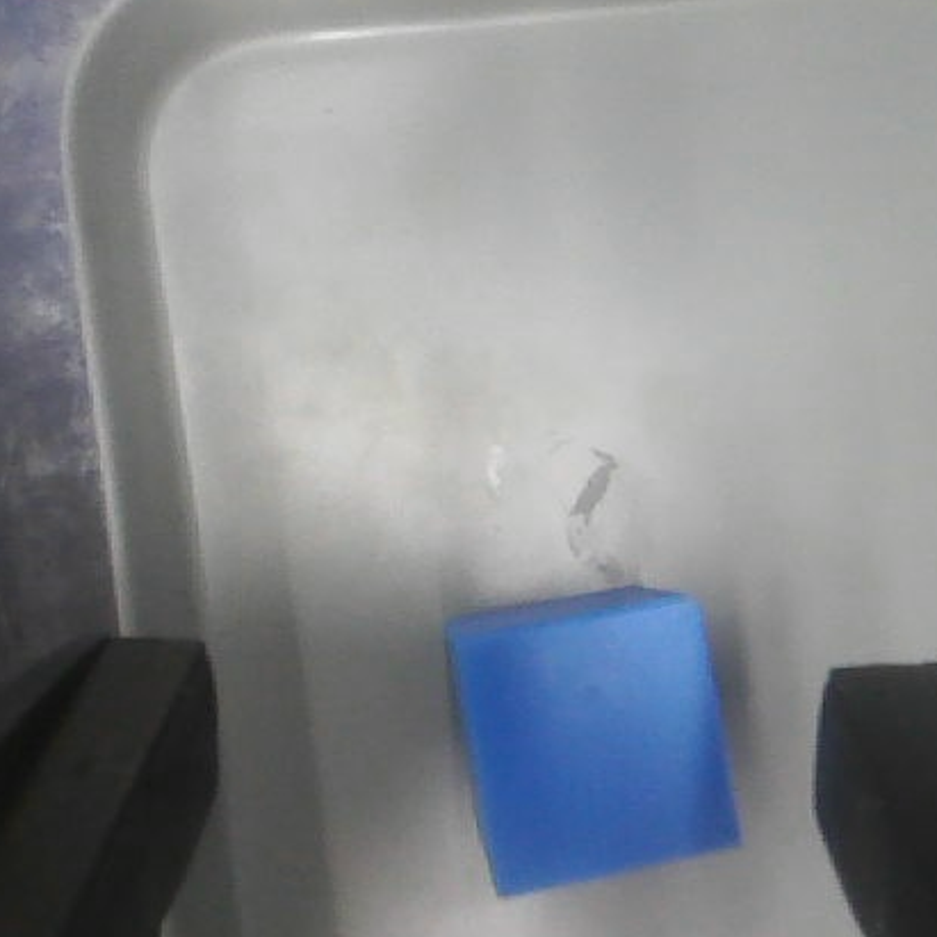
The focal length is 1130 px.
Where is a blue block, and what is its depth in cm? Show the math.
Location: (587, 694)
Edge pixels: (473, 757), (718, 713)
Size in the image = √((718 − 473)² + (757 − 713)²) = 249 px
Real size ≈ 3.6 cm
Depth = focal length × real size ÷ size in the image = 1130 × 3.6 ÷ 249 = 16.3 cm
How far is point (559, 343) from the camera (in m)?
0.20
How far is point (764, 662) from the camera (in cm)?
20.0
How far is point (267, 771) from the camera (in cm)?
18.6
